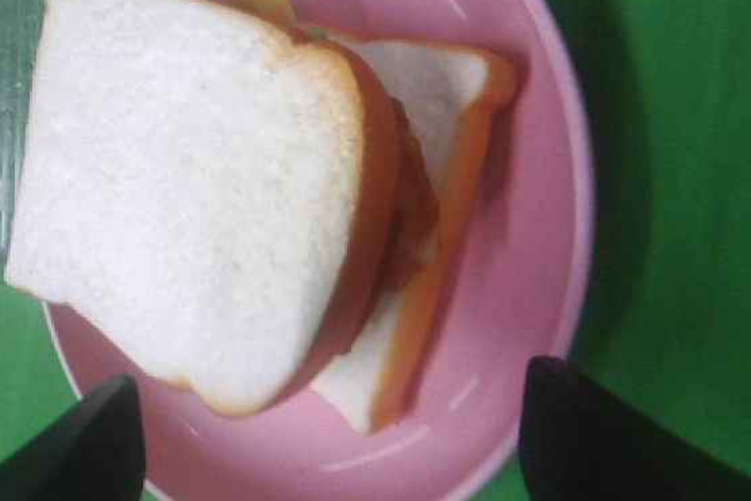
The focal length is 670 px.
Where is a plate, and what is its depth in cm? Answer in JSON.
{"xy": [284, 481], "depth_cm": 21.7}
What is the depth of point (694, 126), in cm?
15.7
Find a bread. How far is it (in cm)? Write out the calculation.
Position in the image: (212, 169)
Opposite edges: (146, 372), (242, 13)
Apparent size = sqrt((242 - 146)^2 + (372 - 13)^2) = 372 px
True size ≈ 10.1 cm
Depth = focal length * true size / apparent size = 670 * 10.1 / 372 = 18.2 cm
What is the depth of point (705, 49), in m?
0.155
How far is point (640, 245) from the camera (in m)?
0.165
